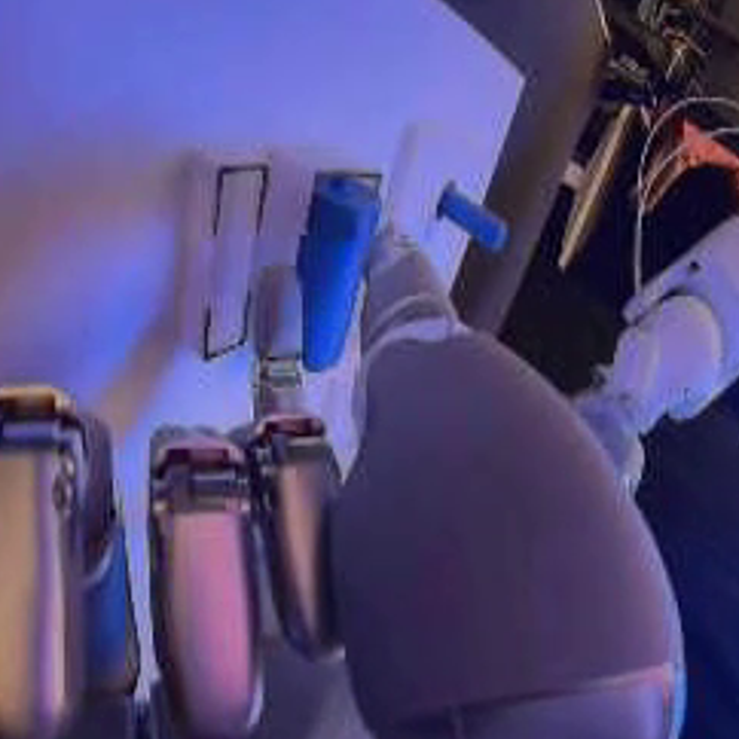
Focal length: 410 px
Prompt: Which one's further back, the surface at (655,80) or the surface at (316,4)? Reply in plain English.
Response: The surface at (655,80) is more distant.

Prompt: Judging by depth only, is the surface at (648,392) nearer to the viewer than the surface at (38,126)? Yes or no?
Response: No.

Prompt: which one closer to camera, the surface at (132,129) or the surface at (459,135)? Reply in plain English.
Response: That would be the surface at (132,129).

Prompt: please estimate depth for the surface at (563,32)
Measure in metres. Reply in plain English.
Response: Roughly 0.318 metres.

